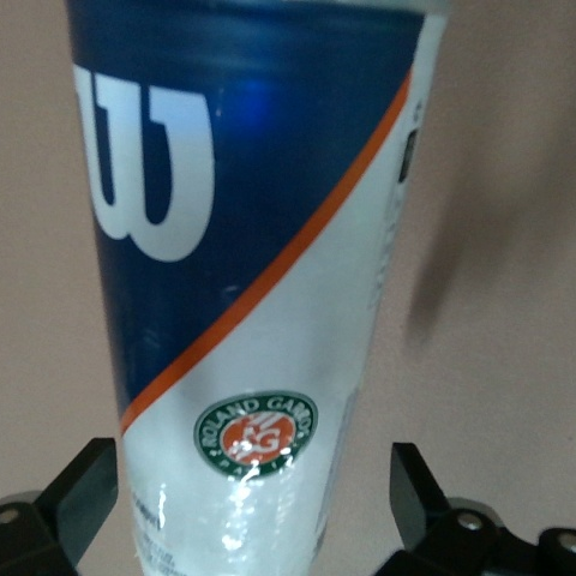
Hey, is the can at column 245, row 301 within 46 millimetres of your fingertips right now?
Nope.
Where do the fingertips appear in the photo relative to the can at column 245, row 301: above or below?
Below.
